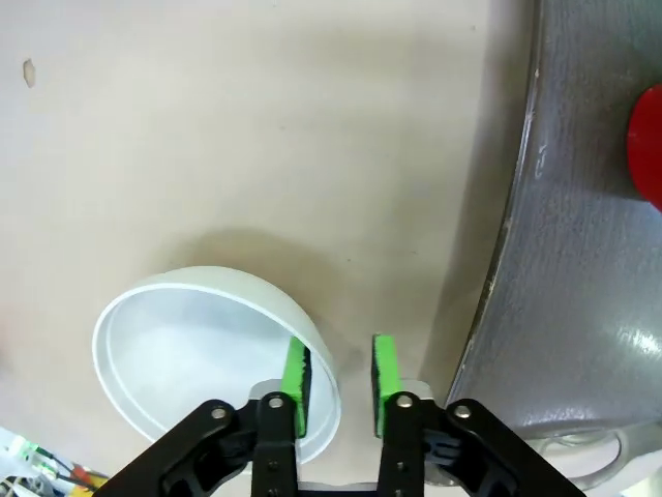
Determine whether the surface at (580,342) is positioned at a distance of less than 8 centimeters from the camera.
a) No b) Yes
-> a
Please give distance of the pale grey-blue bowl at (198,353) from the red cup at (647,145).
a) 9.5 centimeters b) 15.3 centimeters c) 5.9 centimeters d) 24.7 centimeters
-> d
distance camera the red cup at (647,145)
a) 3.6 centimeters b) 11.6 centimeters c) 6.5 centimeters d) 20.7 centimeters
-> b
